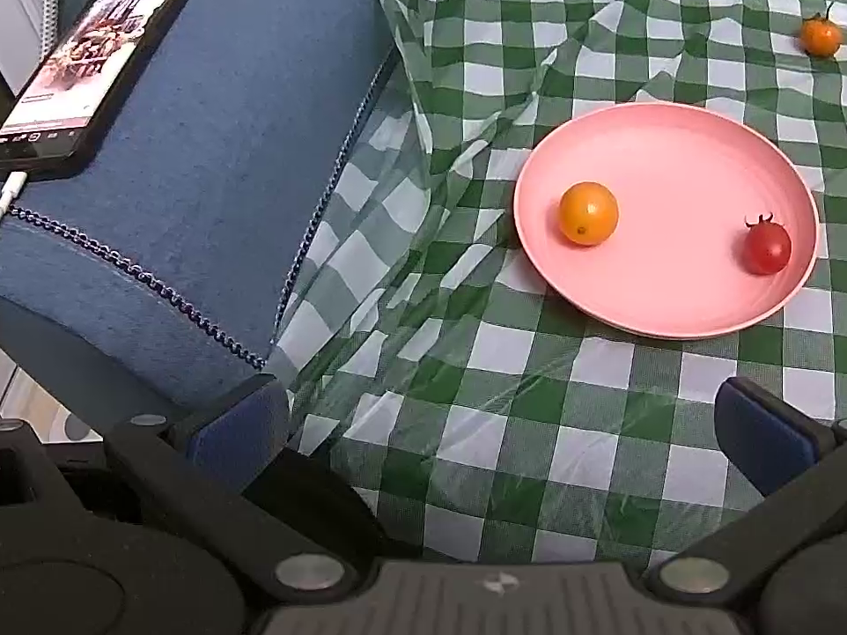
(1) Working up from the photo's lower edge, would the glassy-screened phone be met sooner than the orange fruit seen at column 588, row 212?
Solution: no
(2) Someone behind the camera has a finger on the orange fruit seen at column 588, row 212. Should I tell them to slide it right or left to reach the glassy-screened phone?
Solution: left
(3) For someone looking through this camera's viewfinder, is the orange fruit seen at column 588, row 212 on their right or left?
Solution: right
(4) Suppose the glassy-screened phone is rotated so it points at the red tomato seen at column 766, row 247. Does it then point left or right in the camera's view?
Solution: right
